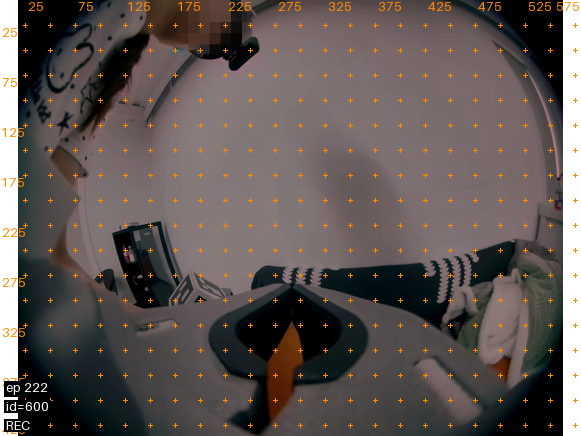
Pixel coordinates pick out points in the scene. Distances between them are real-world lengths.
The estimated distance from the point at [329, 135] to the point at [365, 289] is 23 inches.
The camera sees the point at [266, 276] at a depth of 23 inches.
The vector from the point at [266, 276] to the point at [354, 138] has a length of 28 inches.
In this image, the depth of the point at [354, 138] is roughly 16 inches.
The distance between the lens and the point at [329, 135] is 17 inches.
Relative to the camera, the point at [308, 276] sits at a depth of 20 inches.
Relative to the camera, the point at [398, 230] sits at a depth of 16 inches.
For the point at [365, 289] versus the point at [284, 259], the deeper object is the point at [284, 259].
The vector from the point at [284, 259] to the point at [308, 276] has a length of 6 inches.
